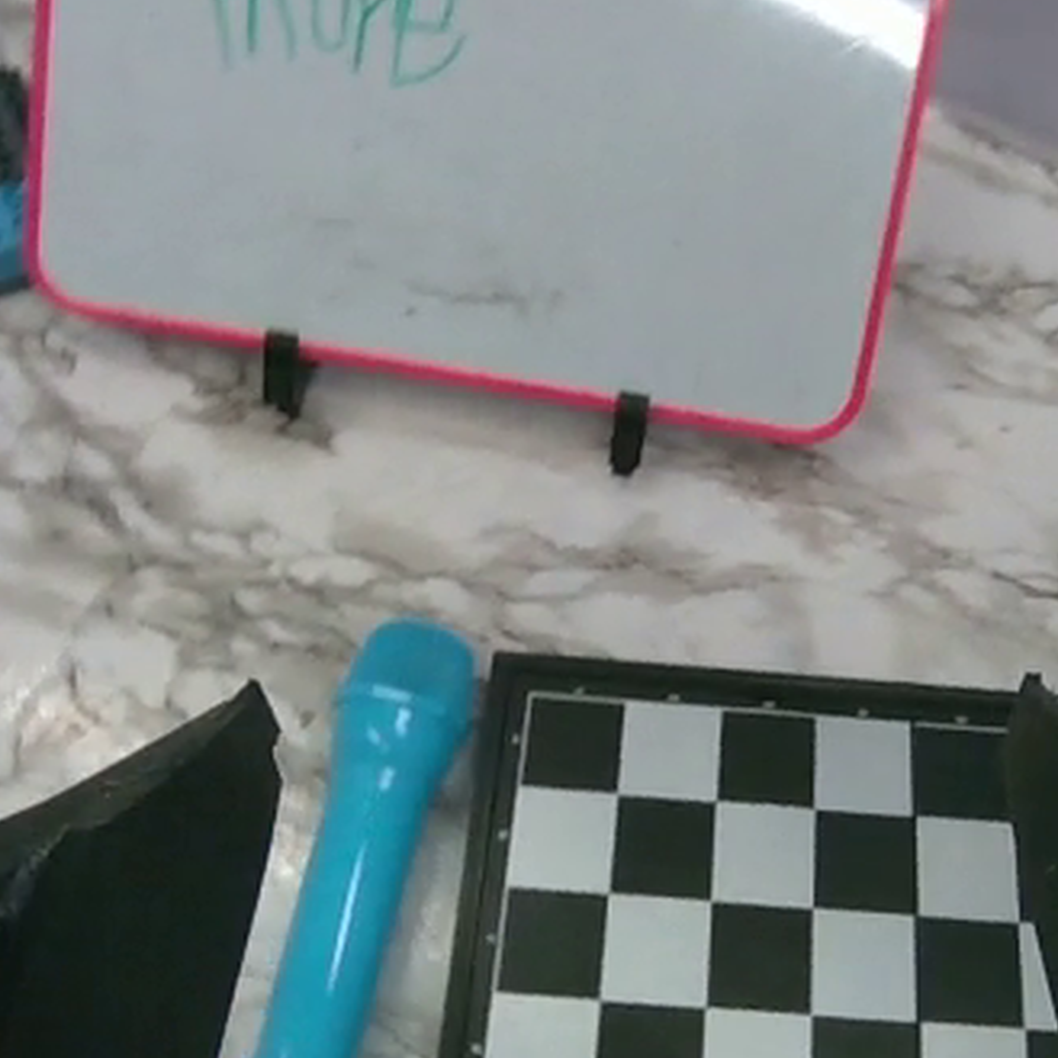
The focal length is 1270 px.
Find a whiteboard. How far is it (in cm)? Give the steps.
Position in the image: (496, 168)
Endpoints: (36, 69), (922, 114)
Span in pixels = √((922 - 36)² + (114 - 69)²) = 887 px
Physical span ≈ 35.2 cm
Distance from the camera = focal length × physical span / span in pixels = 1270 × 35.2 / 887 = 50.4 cm
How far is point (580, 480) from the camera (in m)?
0.54
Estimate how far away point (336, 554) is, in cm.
51.2
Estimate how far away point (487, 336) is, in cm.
51.4
